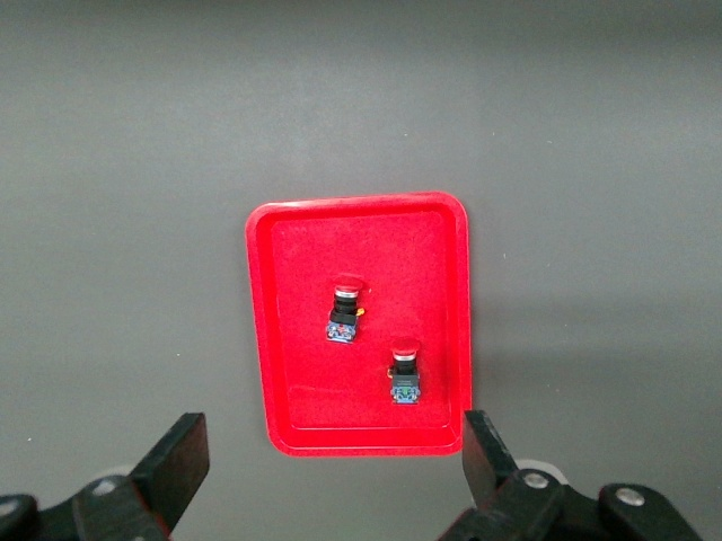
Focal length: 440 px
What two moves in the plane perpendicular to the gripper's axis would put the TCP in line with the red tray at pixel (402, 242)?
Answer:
right: 5.6 centimetres / up: 6.9 centimetres
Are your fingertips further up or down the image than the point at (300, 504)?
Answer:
up
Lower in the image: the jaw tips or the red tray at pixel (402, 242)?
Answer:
the jaw tips
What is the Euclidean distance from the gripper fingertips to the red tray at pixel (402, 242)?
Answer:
roughly 39.1 centimetres
